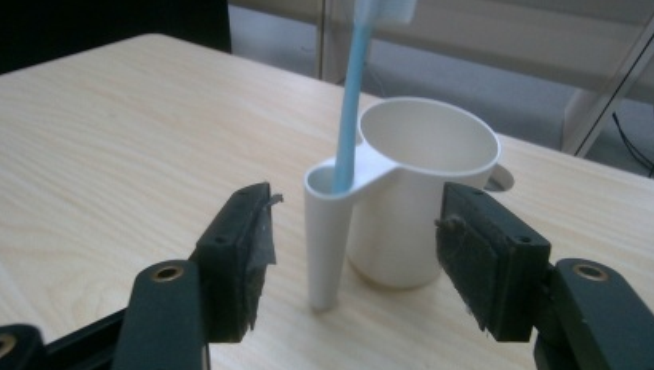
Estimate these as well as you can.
Point to a white cup. (Use unknown if it's out of view.)
Answer: (413, 192)
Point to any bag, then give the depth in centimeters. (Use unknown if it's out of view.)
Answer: unknown
